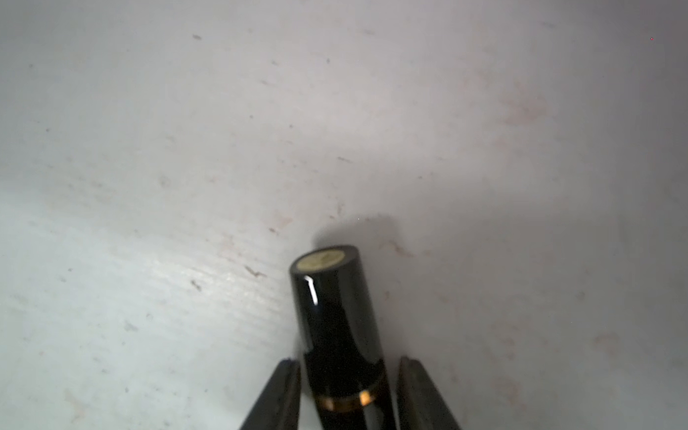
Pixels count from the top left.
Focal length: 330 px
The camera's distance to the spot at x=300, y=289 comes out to 0.080 m.
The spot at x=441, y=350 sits 0.096 m from the camera.
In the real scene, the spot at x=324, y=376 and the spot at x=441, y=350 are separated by 0.035 m, point to point.
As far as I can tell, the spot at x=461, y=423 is 0.100 m from the camera.
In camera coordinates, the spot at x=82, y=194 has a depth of 0.095 m.
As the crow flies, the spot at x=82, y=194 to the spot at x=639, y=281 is 0.154 m.
